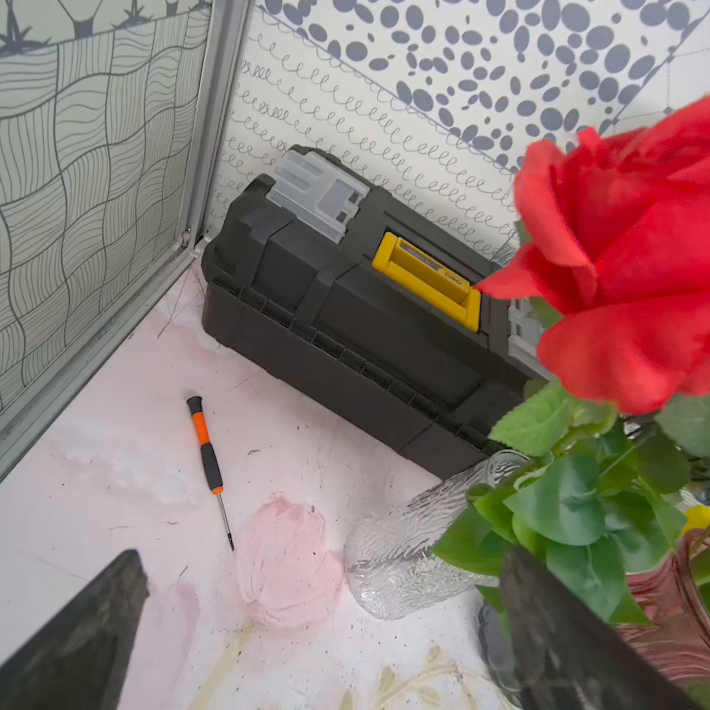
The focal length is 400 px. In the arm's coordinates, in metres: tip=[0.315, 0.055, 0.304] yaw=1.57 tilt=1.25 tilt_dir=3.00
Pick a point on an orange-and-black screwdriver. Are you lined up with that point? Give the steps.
Orange-and-black screwdriver: at (214, 479)
Going straight down, the gripper lands at: (167, 688)
Offset right in the picture ≈ 0.004 m
Offset up in the picture ≈ 0.144 m
Picture right, in the arm's axes = (cos(yaw), sin(yaw)) = (cos(1.57), sin(1.57)) = (0.001, 1.000)
Picture up, in the arm's axes = (-sin(yaw), cos(yaw)) = (-1.000, 0.001)
Move = offset right × picture right + offset up × picture up = 0.004 × (0.001, 1.000) + 0.144 × (-1.000, 0.001) = (-0.144, 0.004) m
Goal = tip + move = (0.315, 0.055) + (-0.144, 0.004) = (0.171, 0.059) m
Length of the move = √((-0.144)² + 0.004²) = 0.144 m
Lined up (within 0.02 m)? 0.144 ≥ 0.02, so no
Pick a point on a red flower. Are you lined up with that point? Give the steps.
Red flower: at (695, 220)
Going straight down, the gripper lands at: (167, 688)
Offset right in the picture ≈ 0.055 m
Offset up in the picture ≈ 0.052 m
Picture right, in the arm's axes = (cos(yaw), sin(yaw)) = (cos(1.57), sin(1.57)) = (0.001, 1.000)
Picture up, in the arm's axes = (-sin(yaw), cos(yaw)) = (-1.000, 0.001)
Move = offset right × picture right + offset up × picture up = 0.055 × (0.001, 1.000) + 0.052 × (-1.000, 0.001) = (-0.052, 0.055) m
Goal = tip + move = (0.315, 0.055) + (-0.052, 0.055) = (0.263, 0.110) m
Length of the move = √((-0.052)² + 0.055²) = 0.076 m
Lined up (within 0.02 m)? 0.076 ≥ 0.02, so no
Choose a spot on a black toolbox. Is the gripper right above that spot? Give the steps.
Black toolbox: at (316, 249)
Going straight down, the gripper lands at: (167, 688)
Offset right in the picture ≈ 0.037 m
Offset up in the picture ≈ 0.281 m
Picture right, in the arm's axes = (cos(yaw), sin(yaw)) = (cos(1.57), sin(1.57)) = (0.001, 1.000)
Picture up, in the arm's axes = (-sin(yaw), cos(yaw)) = (-1.000, 0.001)
Move = offset right × picture right + offset up × picture up = 0.037 × (0.001, 1.000) + 0.281 × (-1.000, 0.001) = (-0.281, 0.037) m
Goal = tip + move = (0.315, 0.055) + (-0.281, 0.037) = (0.034, 0.092) m
Length of the move = √((-0.281)² + 0.037²) = 0.283 m
Lined up (within 0.02 m)? 0.283 ≥ 0.02, so no
